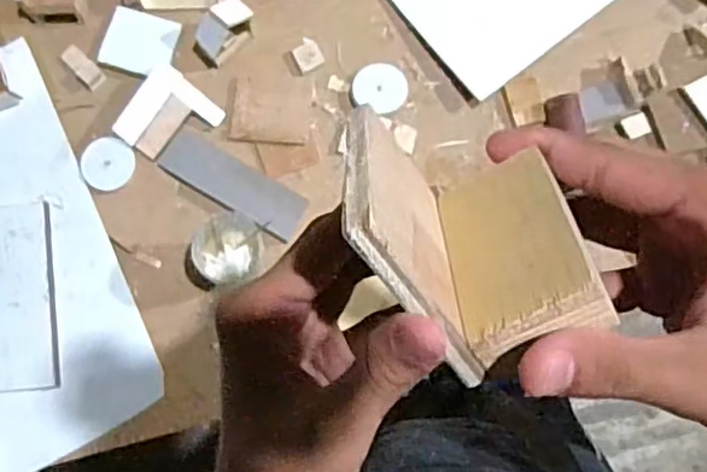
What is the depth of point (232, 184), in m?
0.736
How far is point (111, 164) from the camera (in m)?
0.717
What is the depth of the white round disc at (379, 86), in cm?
72.6
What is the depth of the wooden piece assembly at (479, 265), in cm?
24.1
